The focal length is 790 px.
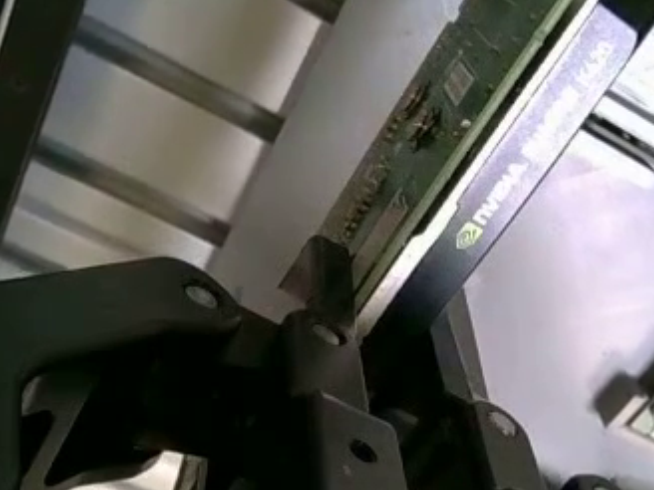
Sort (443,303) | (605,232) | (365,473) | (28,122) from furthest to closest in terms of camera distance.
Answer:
(605,232), (28,122), (443,303), (365,473)

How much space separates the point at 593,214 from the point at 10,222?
185 millimetres

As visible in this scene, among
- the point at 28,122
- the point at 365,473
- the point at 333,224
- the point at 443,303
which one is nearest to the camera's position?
the point at 365,473

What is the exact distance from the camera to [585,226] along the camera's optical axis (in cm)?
24.6

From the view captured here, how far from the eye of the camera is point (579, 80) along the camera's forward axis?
0.397 ft

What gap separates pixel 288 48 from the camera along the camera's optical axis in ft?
0.763

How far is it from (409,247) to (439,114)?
26 mm

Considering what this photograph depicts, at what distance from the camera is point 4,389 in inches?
2.95

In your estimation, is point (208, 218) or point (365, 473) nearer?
point (365, 473)

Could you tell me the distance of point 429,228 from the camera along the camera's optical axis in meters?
0.128

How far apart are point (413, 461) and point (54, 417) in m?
0.057

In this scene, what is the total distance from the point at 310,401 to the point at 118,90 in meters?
0.167

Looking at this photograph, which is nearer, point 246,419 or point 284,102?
point 246,419

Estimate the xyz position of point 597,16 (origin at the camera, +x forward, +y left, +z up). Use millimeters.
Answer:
(118, -39, 33)

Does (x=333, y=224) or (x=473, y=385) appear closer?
(x=473, y=385)

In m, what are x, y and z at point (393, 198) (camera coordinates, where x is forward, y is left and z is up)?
(0.142, -0.012, 0.008)

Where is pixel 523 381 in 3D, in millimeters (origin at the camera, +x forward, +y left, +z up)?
(271, -69, -48)

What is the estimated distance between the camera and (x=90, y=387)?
3.81 inches

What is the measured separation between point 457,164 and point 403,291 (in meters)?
0.023

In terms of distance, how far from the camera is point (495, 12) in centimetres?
14.0

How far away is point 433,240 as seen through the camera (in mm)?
129

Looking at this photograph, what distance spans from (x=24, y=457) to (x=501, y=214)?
0.080 meters

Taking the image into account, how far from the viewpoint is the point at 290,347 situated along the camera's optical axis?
0.110 m
